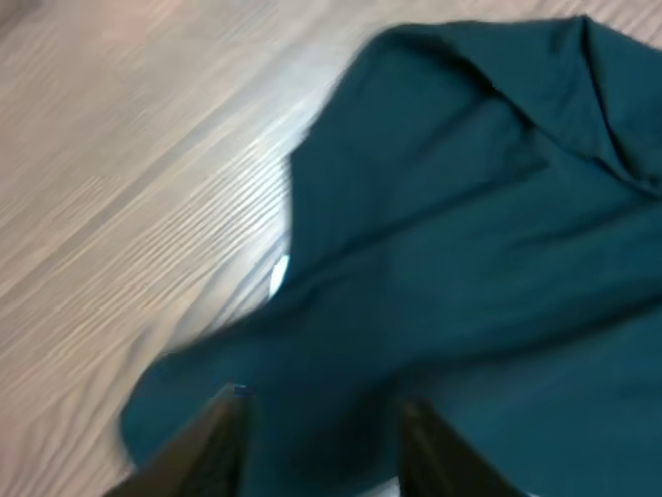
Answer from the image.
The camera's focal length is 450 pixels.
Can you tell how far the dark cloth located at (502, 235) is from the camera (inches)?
around 12.4 inches
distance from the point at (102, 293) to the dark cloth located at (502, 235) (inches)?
around 11.6 inches
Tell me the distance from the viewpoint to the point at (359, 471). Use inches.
around 12.1 inches
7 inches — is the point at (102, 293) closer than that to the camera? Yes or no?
no
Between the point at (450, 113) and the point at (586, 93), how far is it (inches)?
around 3.7 inches
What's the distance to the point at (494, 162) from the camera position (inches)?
around 12.4 inches
